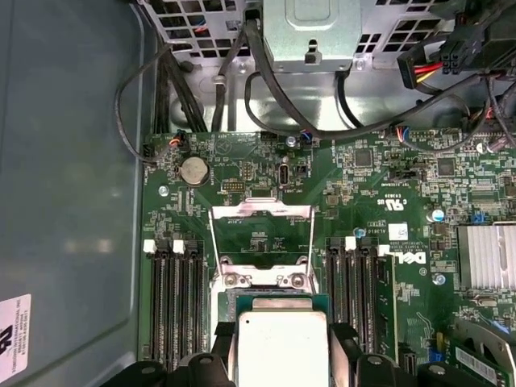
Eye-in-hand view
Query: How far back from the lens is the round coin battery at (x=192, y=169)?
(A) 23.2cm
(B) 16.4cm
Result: (A)
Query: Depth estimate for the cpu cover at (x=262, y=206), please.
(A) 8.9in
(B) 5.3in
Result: (A)
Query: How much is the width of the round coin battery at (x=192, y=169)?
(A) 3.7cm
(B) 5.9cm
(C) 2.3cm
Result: (C)
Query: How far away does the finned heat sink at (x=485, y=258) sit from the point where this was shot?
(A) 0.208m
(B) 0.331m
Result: (A)
